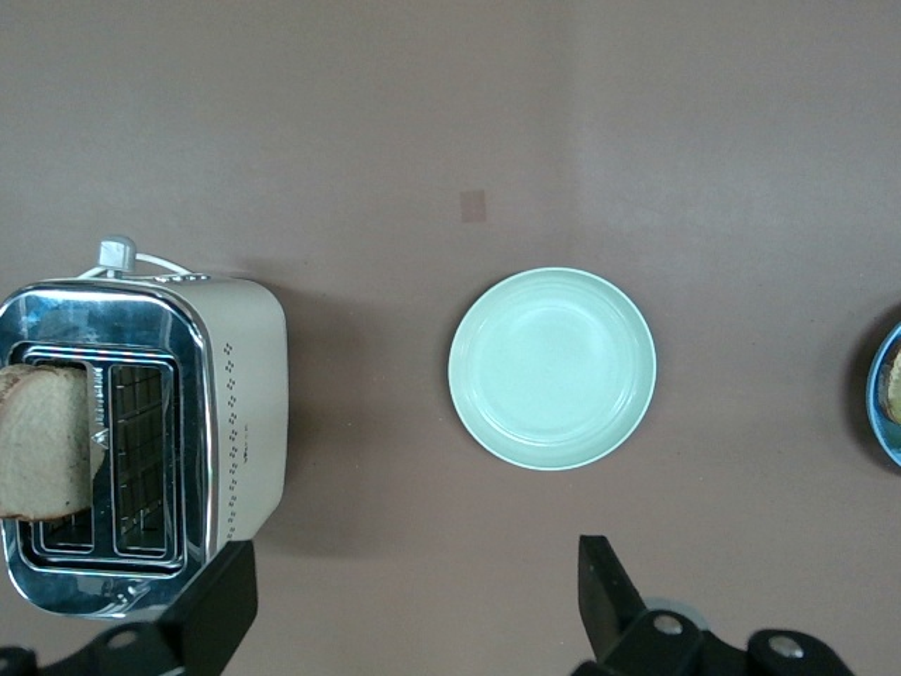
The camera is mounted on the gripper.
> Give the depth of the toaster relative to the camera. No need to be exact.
36 cm.
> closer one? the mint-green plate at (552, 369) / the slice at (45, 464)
The slice.
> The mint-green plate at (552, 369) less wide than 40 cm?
Yes.
